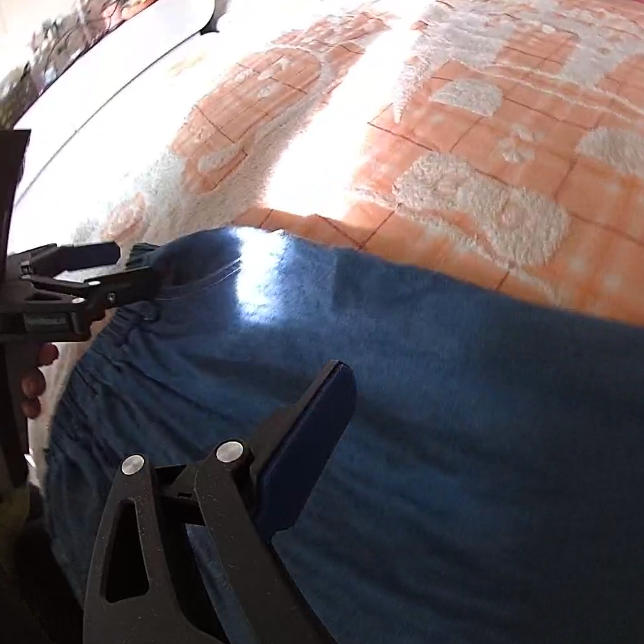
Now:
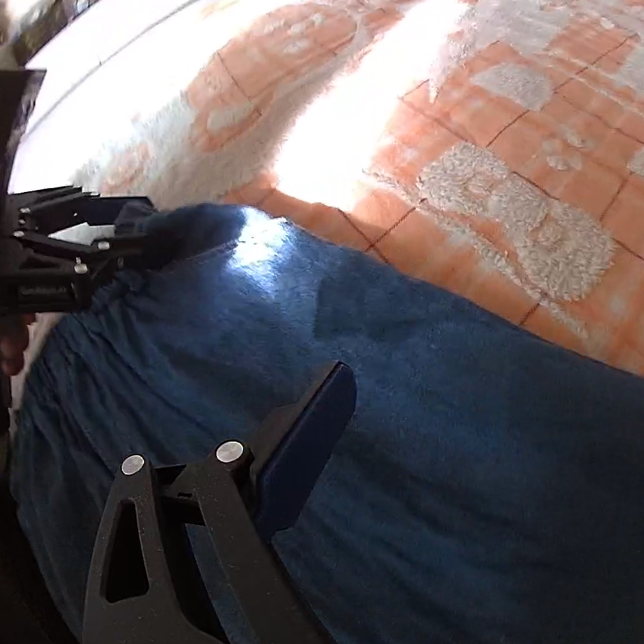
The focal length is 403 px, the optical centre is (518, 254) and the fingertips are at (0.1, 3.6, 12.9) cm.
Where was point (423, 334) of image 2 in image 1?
[413, 307]
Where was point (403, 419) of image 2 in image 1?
[405, 381]
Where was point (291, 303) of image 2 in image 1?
[299, 300]
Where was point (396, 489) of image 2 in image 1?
[405, 441]
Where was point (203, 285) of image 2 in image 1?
[215, 299]
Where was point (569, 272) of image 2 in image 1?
[532, 244]
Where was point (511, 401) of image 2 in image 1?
[496, 352]
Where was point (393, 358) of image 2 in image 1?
[389, 332]
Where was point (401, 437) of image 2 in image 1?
[405, 397]
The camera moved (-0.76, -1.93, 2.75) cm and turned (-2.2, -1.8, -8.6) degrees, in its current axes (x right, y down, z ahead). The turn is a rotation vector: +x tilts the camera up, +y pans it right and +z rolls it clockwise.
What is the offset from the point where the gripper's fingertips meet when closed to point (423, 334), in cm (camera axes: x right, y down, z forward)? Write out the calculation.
In image 1: (413, 307)
Lens distortion: small
With the camera's turn undone = (413, 307) rotated by (2.2, 1.8, 8.6) degrees = (421, 276)
Parallax in y = 276 - 334 = -58 px
Pixels from centre = 276 - 254 = 22 px
Depth = (focal length × move down - pixels from centre × move ahead) / parallax = (403 × (-1.93) - 22 × 2.75) / (-58) = (-777.79 - 60.5) / (-58) = -838.29 / (-58) = 14.5 cm
Right of the camera ≈ -3.5 cm
Down from the camera ≈ 3.0 cm
From the fingertips = (right, down, depth) - fingertips = (-3.5, 3.0, 14.5) - (0.1, 3.6, 12.9) = (-3.6, -0.6, 1.6) cm
Between the fingers? no
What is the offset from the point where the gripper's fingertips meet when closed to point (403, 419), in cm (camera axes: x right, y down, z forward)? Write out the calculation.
In image 1: (405, 381)
Lens distortion: too large to triangulate
Estimated depth ≈ 12.3 cm
Right of the camera ≈ -3.8 cm
Down from the camera ≈ 5.5 cm
From the fingertips = (right, down, depth) - fingertips = (-3.8, 5.5, 12.3) - (0.1, 3.6, 12.9) = (-3.9, 1.9, -0.6) cm
Between the fingers? maybe
